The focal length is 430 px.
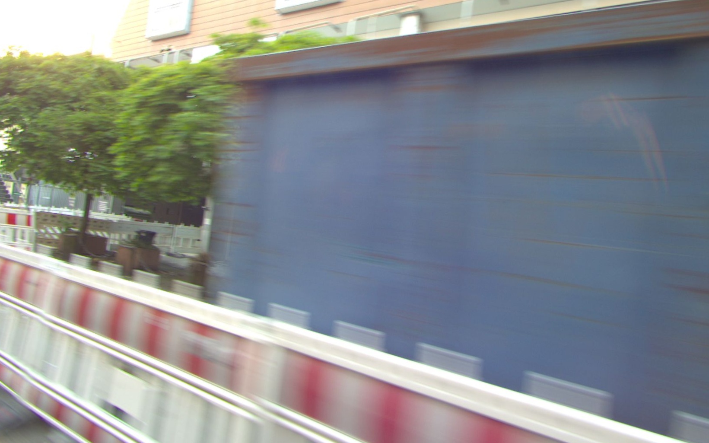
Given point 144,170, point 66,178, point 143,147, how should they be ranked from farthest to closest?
point 66,178, point 144,170, point 143,147

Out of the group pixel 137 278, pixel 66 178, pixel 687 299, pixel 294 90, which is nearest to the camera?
pixel 687 299

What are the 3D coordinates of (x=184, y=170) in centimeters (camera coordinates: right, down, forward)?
(-227, -65, 587)

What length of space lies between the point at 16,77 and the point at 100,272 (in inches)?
176

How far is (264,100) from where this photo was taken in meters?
2.16

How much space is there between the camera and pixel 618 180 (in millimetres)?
1352

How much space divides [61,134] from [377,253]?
10.1 m

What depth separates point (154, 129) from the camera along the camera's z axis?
21.3 feet

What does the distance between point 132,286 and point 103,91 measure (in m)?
4.85

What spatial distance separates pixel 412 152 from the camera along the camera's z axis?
5.70 ft

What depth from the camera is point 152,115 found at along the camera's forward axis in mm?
6184

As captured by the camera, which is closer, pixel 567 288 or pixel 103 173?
pixel 567 288

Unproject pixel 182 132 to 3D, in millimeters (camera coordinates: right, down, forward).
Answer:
(-2189, -1089, 5615)

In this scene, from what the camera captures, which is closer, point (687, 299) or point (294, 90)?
point (687, 299)

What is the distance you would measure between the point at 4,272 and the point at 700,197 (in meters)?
4.59

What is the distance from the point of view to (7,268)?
360 centimetres

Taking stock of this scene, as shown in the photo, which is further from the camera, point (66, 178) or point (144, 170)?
point (66, 178)

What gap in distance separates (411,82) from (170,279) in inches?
386

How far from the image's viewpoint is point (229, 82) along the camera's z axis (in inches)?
86.0

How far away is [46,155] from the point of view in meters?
9.55

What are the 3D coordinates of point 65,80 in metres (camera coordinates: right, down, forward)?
(-6.73, -3.16, 10.46)

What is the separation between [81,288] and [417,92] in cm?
825

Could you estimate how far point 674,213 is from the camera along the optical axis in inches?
47.8
